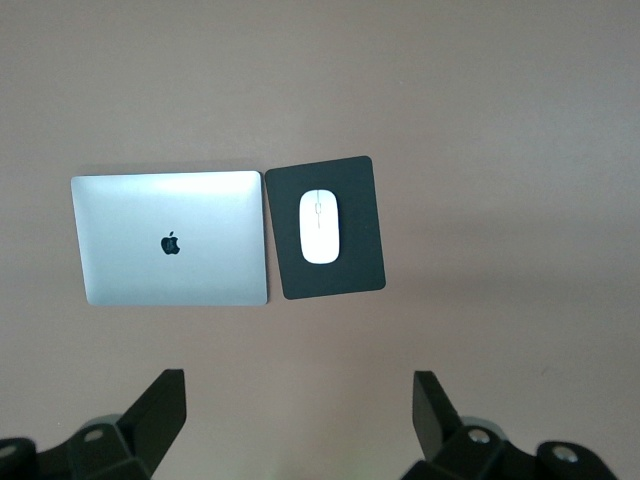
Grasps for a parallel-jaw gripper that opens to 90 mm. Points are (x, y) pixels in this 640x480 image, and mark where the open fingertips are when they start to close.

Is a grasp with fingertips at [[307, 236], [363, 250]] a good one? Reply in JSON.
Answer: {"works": false, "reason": "finger_hits_object"}

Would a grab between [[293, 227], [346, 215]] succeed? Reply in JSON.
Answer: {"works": true}

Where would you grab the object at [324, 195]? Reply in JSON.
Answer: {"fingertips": [[294, 227], [344, 226]]}

